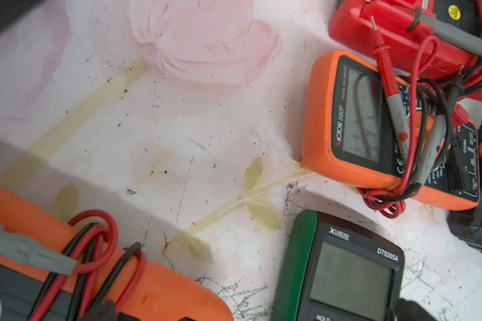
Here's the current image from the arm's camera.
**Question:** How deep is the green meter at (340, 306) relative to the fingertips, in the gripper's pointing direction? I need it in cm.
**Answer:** 6.7

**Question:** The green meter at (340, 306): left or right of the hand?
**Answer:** right

